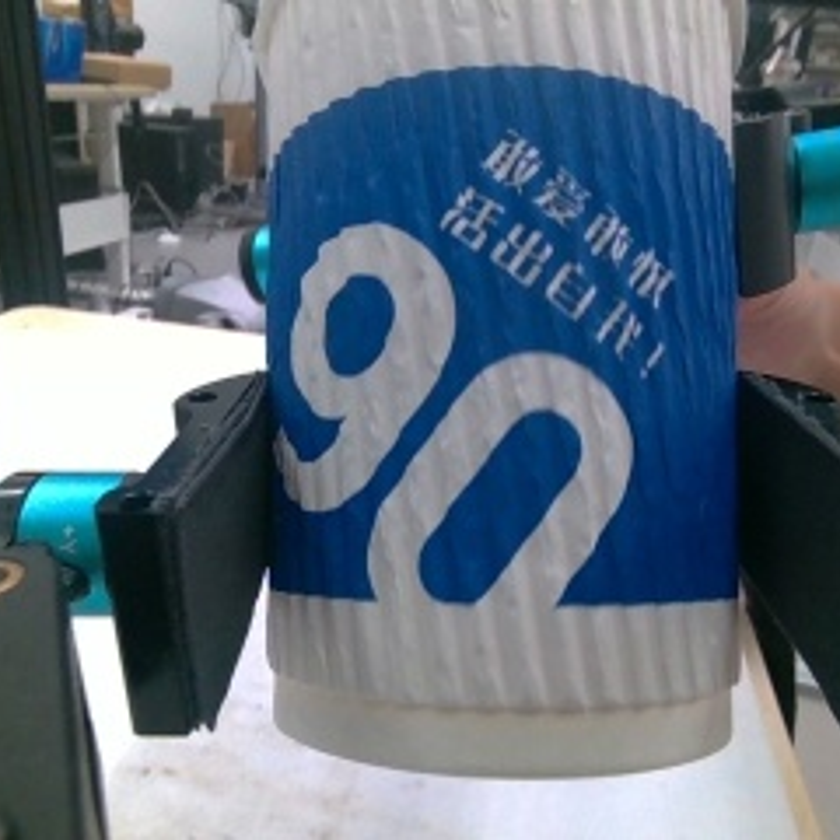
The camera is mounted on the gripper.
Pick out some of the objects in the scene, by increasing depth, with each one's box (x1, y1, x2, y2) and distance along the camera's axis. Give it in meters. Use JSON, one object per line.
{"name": "brown cardboard box", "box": [80, 52, 172, 91], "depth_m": 2.323}
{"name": "brown cardboard box", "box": [210, 102, 259, 182], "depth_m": 4.907}

